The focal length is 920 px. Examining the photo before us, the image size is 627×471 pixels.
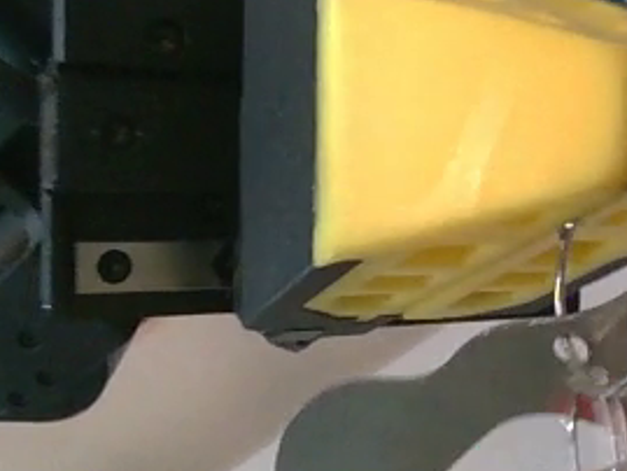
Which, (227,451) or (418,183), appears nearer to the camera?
(418,183)

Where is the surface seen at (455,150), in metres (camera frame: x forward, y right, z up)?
(0.097, 0.015, 0.009)

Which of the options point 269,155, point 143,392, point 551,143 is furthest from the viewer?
point 143,392

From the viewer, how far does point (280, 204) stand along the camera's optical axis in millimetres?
120

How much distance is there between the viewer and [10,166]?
0.814ft

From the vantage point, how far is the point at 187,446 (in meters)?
0.843

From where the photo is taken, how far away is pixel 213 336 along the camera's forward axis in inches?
32.24

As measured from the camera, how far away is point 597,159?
0.090 metres

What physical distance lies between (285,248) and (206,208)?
0.048m

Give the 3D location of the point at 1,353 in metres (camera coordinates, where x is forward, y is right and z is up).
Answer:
(0.264, -0.086, -0.033)

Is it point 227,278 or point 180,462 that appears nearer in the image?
point 227,278

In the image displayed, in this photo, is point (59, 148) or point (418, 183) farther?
point (59, 148)

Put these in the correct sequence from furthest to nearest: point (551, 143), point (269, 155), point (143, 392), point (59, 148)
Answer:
point (143, 392)
point (59, 148)
point (269, 155)
point (551, 143)

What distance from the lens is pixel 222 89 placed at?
155 millimetres

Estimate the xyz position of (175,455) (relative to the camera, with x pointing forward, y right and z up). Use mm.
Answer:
(842, -122, -198)

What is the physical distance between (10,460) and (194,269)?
698 mm

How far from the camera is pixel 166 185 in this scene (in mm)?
156

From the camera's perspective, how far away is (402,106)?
3.89 inches

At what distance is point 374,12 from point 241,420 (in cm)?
77.9

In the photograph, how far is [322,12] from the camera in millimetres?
104

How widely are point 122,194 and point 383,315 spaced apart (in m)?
0.051

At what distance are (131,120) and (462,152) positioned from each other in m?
0.072
